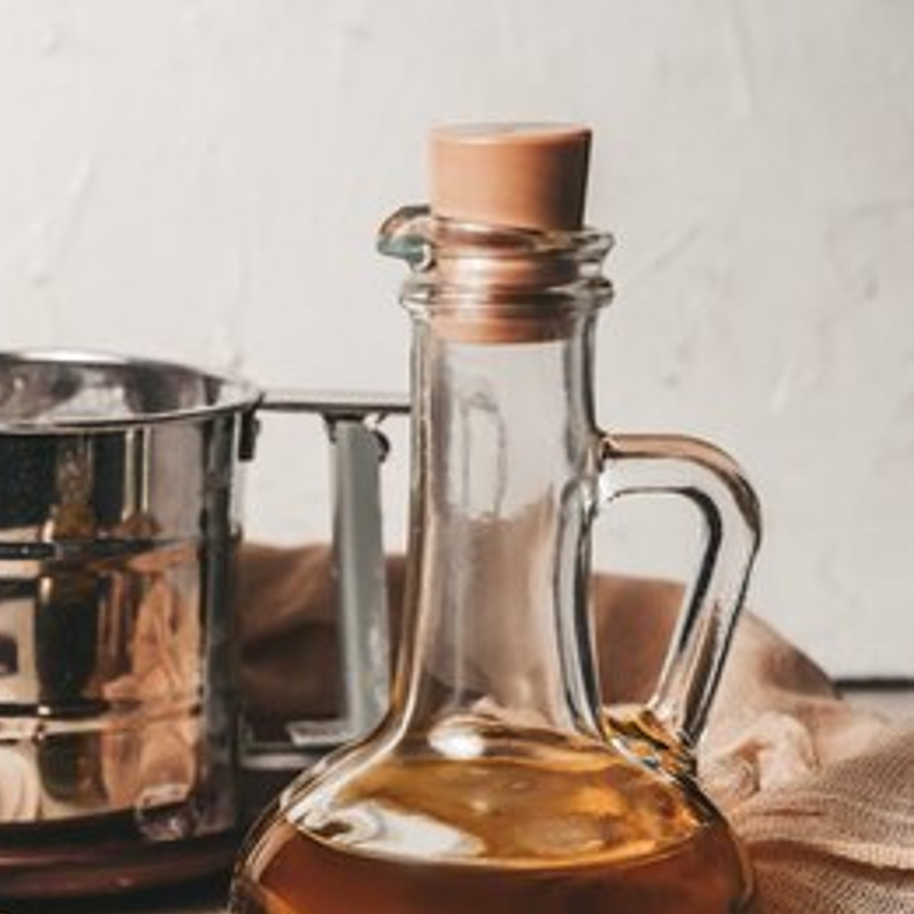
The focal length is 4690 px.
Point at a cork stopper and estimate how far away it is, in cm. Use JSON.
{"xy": [509, 173], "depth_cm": 83.8}
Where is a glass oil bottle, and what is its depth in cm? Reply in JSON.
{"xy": [495, 751], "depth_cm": 87.9}
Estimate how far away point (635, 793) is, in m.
0.87
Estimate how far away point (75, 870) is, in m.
1.03
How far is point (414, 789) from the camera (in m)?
0.88
